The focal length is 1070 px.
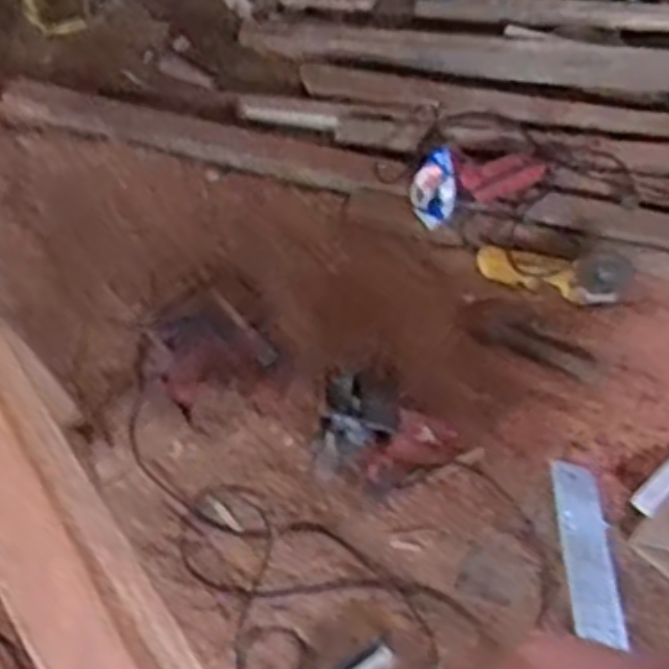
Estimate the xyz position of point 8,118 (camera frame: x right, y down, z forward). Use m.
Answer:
(-0.717, -0.474, 2.395)

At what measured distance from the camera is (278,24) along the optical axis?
96.42 inches

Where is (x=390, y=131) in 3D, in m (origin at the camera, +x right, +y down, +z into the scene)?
(0.114, -0.410, 2.173)

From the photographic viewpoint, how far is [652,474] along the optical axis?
68.35 inches

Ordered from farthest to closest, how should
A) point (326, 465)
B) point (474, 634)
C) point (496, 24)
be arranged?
point (496, 24)
point (326, 465)
point (474, 634)

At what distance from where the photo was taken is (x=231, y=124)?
226.4cm

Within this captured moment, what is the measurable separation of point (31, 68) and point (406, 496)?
4.875 feet

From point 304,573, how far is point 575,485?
0.98m

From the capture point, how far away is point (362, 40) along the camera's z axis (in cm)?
230.0

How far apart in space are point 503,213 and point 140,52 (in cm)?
102.6

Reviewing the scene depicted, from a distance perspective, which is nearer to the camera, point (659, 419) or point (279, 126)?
point (659, 419)

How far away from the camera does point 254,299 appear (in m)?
2.04

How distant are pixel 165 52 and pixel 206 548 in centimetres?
125.0

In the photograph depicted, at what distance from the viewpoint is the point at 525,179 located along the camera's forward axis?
205.7cm

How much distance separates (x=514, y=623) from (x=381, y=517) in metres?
0.28

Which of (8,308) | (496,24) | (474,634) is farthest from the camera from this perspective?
(496,24)

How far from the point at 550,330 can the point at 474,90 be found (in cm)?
63.1

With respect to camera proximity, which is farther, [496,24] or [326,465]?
[496,24]

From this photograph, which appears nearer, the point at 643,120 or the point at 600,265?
the point at 600,265

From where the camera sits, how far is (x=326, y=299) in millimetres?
2046

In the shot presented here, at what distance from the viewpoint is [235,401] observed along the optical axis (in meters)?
1.88

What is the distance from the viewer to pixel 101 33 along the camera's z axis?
255.5 cm

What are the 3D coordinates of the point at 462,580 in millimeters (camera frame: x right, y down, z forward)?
(205, 394, 1704)
